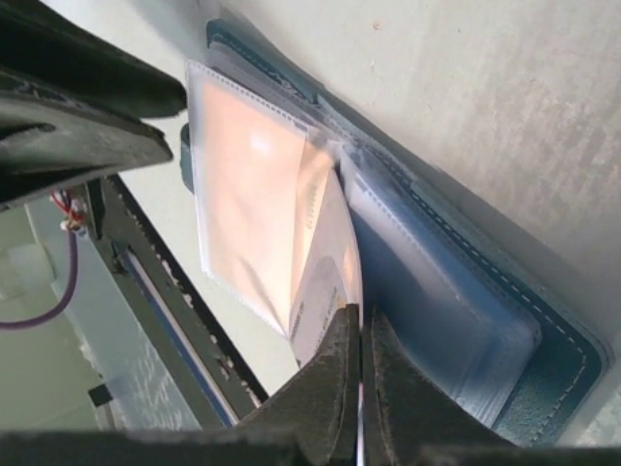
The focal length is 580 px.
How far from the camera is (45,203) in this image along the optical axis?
2.475 ft

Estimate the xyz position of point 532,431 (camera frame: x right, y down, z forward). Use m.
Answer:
(0.048, 0.043, 0.119)

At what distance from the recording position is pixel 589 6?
0.091 meters

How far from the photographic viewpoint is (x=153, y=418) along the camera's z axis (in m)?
0.585

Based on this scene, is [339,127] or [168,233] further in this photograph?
[168,233]

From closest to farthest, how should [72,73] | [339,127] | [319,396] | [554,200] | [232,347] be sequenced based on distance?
[319,396] → [554,200] → [339,127] → [72,73] → [232,347]

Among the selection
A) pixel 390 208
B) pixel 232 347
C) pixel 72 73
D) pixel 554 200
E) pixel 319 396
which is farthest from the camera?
pixel 232 347

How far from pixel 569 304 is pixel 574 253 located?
0.039 ft

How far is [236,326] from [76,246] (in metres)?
0.318

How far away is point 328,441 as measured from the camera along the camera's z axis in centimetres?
7.0

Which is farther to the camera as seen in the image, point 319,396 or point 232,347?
point 232,347

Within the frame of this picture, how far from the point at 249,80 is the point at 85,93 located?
0.064 m

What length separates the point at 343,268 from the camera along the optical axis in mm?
154

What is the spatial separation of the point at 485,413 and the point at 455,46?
78mm

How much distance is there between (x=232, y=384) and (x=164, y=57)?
0.175 metres

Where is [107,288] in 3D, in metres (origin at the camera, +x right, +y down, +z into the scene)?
(-0.180, 0.050, 0.537)

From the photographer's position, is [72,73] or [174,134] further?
[174,134]

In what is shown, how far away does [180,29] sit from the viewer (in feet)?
0.748

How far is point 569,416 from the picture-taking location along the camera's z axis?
0.369 ft

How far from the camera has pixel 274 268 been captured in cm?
19.7

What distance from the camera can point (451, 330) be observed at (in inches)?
4.91

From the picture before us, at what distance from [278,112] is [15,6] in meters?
0.094

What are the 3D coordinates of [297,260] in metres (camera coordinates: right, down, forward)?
(-0.004, 0.008, 0.181)
